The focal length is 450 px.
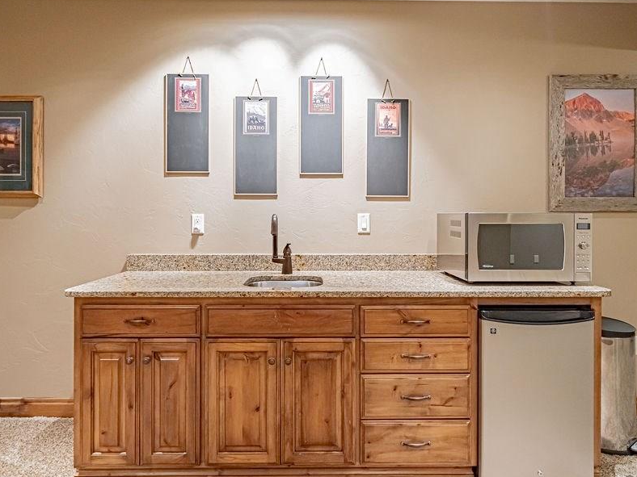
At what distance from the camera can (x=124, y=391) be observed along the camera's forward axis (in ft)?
6.72

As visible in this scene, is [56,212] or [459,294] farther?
[56,212]

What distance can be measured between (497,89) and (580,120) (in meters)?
0.53

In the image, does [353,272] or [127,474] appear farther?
[353,272]

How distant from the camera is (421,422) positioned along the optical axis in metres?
2.06

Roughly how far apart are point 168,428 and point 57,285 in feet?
4.09

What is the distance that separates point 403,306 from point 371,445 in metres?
0.65

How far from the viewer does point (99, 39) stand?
266cm

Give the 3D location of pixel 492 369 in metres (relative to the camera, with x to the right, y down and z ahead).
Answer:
(0.77, 0.58, 2.01)

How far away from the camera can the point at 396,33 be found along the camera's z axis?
8.78 ft

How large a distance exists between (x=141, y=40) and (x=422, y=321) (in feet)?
7.48

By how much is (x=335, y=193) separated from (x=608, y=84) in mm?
1782

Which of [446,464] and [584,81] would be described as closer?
[446,464]

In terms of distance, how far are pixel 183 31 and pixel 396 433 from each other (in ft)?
8.22

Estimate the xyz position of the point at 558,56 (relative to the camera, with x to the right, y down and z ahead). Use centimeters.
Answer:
(146, -111, 270)

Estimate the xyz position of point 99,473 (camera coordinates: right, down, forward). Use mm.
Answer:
(-1002, 1072, 2081)

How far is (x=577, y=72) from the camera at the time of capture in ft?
8.87

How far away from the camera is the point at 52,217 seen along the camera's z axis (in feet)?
8.83

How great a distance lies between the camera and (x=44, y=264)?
2.71m

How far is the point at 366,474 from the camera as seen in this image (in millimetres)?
2094

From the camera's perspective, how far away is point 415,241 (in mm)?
2736
